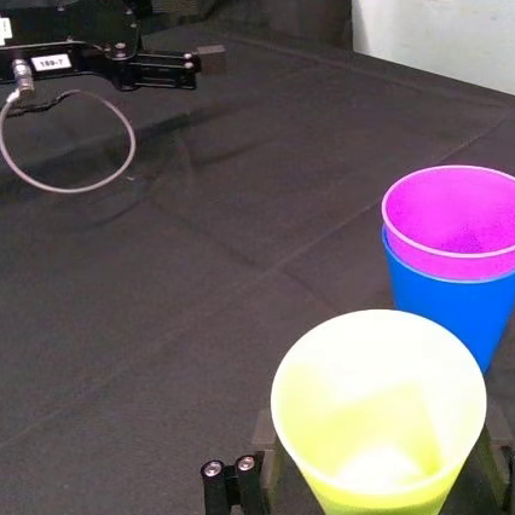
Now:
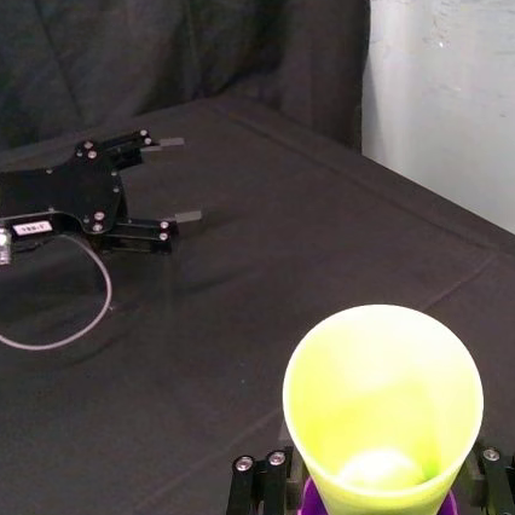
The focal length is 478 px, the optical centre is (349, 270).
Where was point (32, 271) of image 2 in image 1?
[40, 161]
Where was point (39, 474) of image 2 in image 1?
[84, 305]
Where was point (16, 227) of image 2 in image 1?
[34, 61]
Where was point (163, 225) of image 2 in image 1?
[187, 56]
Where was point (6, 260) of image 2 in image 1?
[28, 86]
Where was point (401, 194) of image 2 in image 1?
[407, 77]
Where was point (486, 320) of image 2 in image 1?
[511, 159]
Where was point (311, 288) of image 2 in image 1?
[331, 150]
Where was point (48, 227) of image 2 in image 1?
[67, 64]
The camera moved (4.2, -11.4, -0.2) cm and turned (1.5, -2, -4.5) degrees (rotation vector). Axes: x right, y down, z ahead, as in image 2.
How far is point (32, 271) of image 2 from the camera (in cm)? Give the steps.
Same point in image 1: (40, 161)
Lens distortion: small
Corrected for the turn = (40, 161) rotated by (-1.5, 2, 4.5) degrees = (74, 154)
Shift in y = 154 - 271 = -117 px
Pixels from centre = 154 - 270 = -116 px
Depth = (focal length * move down - pixels from centre * move ahead) / shift = (478 * (-11.4) - (-116) * (-0.2)) / (-117) = (-5449.2 - 23.2) / (-117) = -5472.4 / (-117) = 46.8 cm
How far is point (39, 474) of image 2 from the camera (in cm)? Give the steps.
Same point in image 1: (84, 305)
Lens distortion: small
Corrected for the turn = (84, 305) rotated by (-1.5, 2, 4.5) degrees = (103, 297)
Shift in y = 297 - 474 = -177 px
Pixels from centre = 297 - 270 = 27 px
Depth = (focal length * move down - pixels from centre * move ahead) / shift = (478 * (-11.4) - 27 * (-0.2)) / (-177) = (-5449.2 - (-5.4)) / (-177) = -5443.8 / (-177) = 30.8 cm
